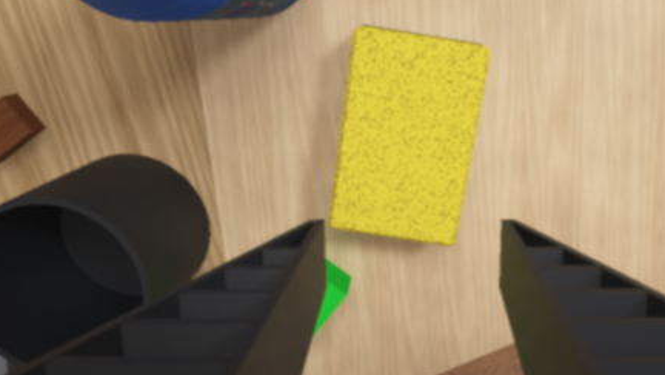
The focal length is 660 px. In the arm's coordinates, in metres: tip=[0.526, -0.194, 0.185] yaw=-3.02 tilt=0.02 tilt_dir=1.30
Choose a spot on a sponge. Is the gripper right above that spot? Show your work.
Sponge: at (407, 134)
Where the gripper would land: (415, 136)
Offset right in the image: about -0.003 m
Offset up in the image: about 0.000 m
Image right, in the arm's axes = (cos(yaw), sin(yaw)) = (cos(-3.02), sin(-3.02)) = (-0.993, -0.121)
Image up, in the arm's axes = (-sin(yaw), cos(yaw)) = (0.121, -0.993)
Move = offset right * image right + offset up * image up = -0.003 * (-0.993, -0.121) + 0.000 * (0.121, -0.993) = (0.003, 0.000) m
Goal = tip + move = (0.526, -0.194) + (0.003, 0.000) = (0.529, -0.194) m
Distance to move = sqrt(0.003^2 + 0.000^2) = 0.003 m
Lined up (within 0.02 m)? 0.003 < 0.02, so yes
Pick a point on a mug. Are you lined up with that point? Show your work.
Mug: at (76, 263)
Where the gripper would land: (415, 136)
Offset right in the image: about -0.177 m
Offset up in the image: about -0.073 m
Image right, in the arm's axes = (cos(yaw), sin(yaw)) = (cos(-3.02), sin(-3.02)) = (-0.993, -0.121)
Image up, in the arm's axes = (-sin(yaw), cos(yaw)) = (0.121, -0.993)
Move = offset right * image right + offset up * image up = -0.177 * (-0.993, -0.121) + (-0.073) * (0.121, -0.993) = (0.167, 0.094) m
Goal = tip + move = (0.526, -0.194) + (0.167, 0.094) = (0.693, -0.100) m
Distance to move = sqrt(0.167^2 + 0.094^2) = 0.192 m
Lined up (within 0.02 m)? 0.192 >= 0.02, so no
